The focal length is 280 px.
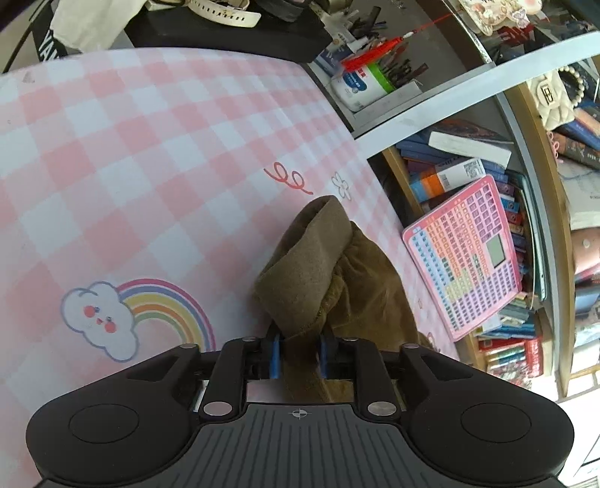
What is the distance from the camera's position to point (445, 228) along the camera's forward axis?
0.441 meters

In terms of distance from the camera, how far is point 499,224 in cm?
43.8

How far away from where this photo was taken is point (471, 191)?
414 mm

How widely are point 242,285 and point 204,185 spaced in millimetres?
71

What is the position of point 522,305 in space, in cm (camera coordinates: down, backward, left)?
(11.8, -53.8, -56.0)

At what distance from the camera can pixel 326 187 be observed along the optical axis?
0.301 metres

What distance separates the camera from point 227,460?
0.140 ft

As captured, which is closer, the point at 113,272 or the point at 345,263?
the point at 113,272

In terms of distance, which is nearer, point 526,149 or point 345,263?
point 345,263

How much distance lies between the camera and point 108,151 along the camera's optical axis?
0.124 meters

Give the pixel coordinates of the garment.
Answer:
(311, 270)

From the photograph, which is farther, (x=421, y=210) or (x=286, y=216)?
(x=421, y=210)

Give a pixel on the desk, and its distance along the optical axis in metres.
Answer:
(131, 150), 0.137 metres

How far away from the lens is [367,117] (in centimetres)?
47.7

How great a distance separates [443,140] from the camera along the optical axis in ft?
1.219

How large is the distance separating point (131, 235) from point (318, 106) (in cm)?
35.2

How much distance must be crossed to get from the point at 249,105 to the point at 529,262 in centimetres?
61.0

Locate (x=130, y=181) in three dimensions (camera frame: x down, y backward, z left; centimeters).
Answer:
(-4.3, -13.2, 9.6)

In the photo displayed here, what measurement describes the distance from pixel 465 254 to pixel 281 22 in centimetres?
49.2
